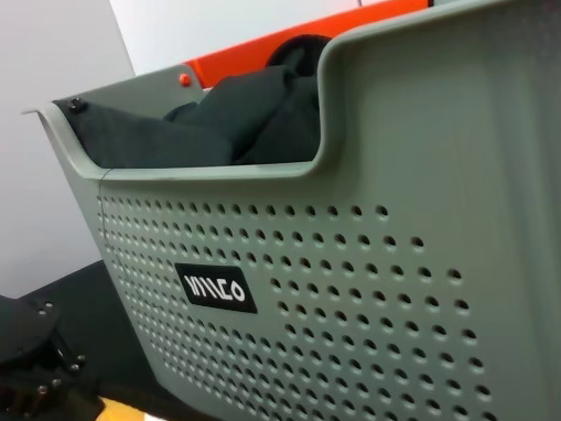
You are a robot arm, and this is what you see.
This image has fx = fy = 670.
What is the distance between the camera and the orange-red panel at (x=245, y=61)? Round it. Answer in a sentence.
From the lens, the orange-red panel at (x=245, y=61) is about 20 inches away.

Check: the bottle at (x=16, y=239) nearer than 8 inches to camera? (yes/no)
I can't spot any bottle.

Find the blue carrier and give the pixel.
I can't spot any blue carrier.

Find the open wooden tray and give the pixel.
I don't see an open wooden tray.

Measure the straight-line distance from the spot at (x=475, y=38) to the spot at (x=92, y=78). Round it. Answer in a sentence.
As the crow flies, the spot at (x=475, y=38) to the spot at (x=92, y=78) is 26 inches.

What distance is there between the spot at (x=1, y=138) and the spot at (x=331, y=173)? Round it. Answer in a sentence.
From the spot at (x=1, y=138) to the spot at (x=331, y=173) it is 23 inches.

